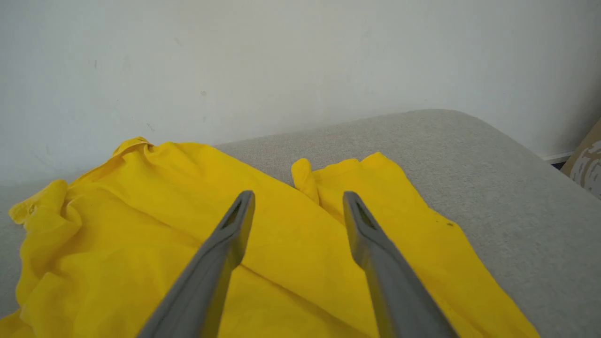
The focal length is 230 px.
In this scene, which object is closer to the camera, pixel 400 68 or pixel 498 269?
pixel 498 269

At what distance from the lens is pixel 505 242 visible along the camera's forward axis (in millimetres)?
170

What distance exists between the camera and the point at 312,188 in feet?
0.69

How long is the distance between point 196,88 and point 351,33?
27.8cm

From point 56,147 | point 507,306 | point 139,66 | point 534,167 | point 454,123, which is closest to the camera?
point 507,306

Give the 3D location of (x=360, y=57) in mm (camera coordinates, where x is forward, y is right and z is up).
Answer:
(397, 108, 190)

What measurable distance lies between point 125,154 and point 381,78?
0.42 meters

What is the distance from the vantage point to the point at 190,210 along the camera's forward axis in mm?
219

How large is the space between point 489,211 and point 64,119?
652mm

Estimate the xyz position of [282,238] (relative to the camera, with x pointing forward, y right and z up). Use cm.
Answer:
(17.6, -1.1, -5.3)

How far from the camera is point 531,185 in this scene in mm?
215

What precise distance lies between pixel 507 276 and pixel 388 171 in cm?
11.8

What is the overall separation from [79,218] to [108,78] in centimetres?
26.9

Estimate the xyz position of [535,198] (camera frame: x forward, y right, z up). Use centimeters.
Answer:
(20.2, 21.6, -2.8)

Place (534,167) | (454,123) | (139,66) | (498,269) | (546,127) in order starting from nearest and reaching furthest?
(498,269)
(534,167)
(454,123)
(139,66)
(546,127)

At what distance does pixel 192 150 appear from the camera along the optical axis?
299mm

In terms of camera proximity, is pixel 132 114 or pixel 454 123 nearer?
pixel 454 123

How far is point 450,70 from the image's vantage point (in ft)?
1.39

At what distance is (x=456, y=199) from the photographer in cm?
20.7

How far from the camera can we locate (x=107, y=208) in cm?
24.5

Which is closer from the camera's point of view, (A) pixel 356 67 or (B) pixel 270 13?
(B) pixel 270 13

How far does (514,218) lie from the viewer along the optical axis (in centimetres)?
18.7

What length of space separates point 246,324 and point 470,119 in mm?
377
